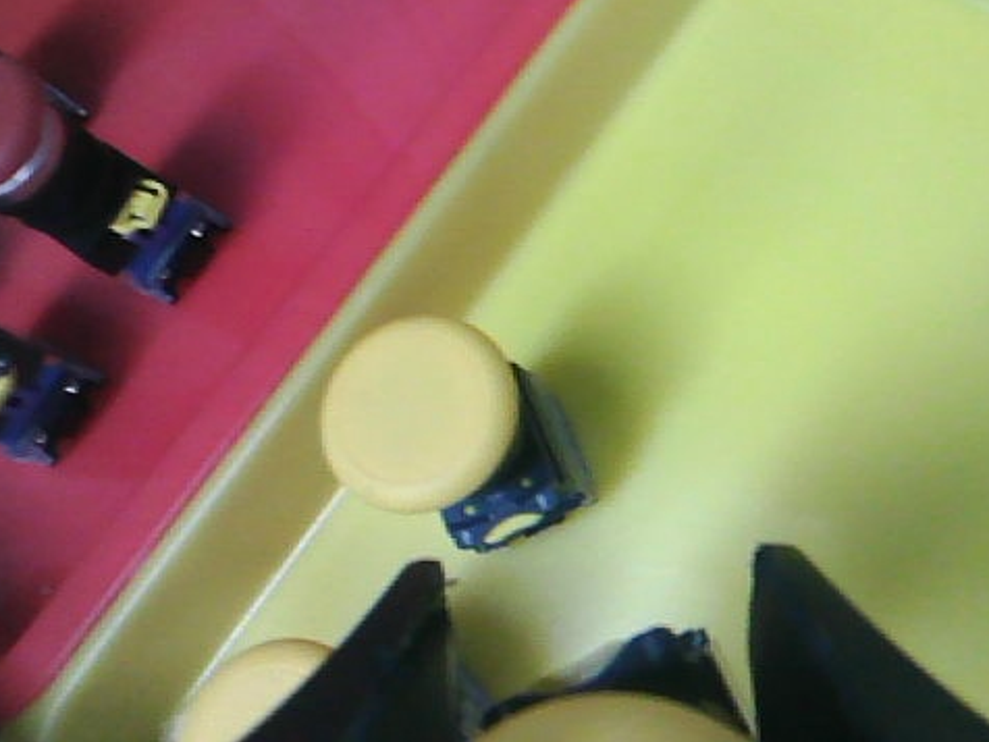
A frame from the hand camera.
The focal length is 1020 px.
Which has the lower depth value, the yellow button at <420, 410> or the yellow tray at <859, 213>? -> the yellow button
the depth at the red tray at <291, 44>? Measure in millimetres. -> approximately 318 millimetres
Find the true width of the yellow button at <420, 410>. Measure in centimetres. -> approximately 3.7 centimetres
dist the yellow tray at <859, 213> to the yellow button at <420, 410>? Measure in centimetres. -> approximately 13.1 centimetres
